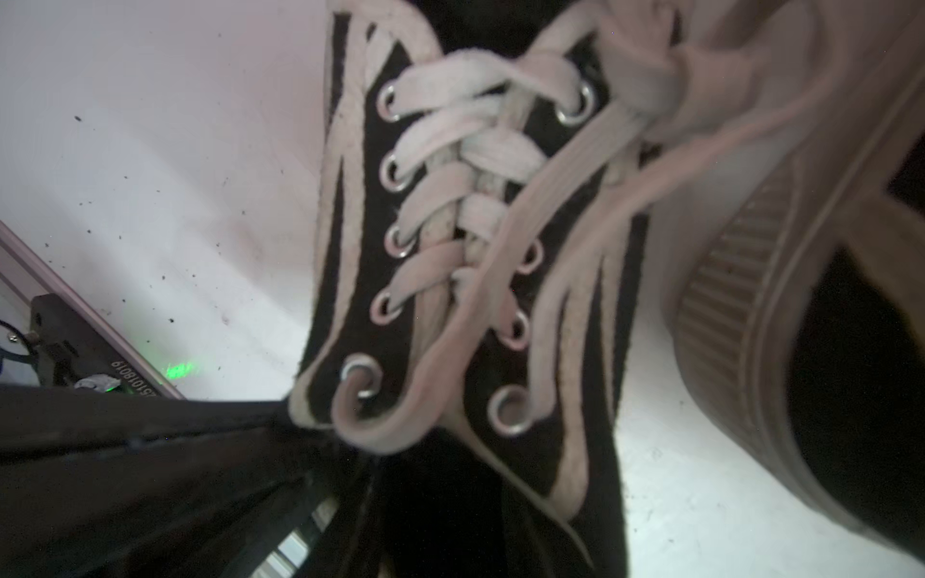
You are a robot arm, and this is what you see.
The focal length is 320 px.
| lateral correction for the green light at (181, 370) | Left |
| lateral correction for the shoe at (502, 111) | Right |
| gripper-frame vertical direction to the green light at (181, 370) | Down |
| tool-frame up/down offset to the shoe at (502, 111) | Up: 8.9 cm |
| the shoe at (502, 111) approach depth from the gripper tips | 1.5 cm |
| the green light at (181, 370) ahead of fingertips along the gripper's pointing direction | 10.3 cm |
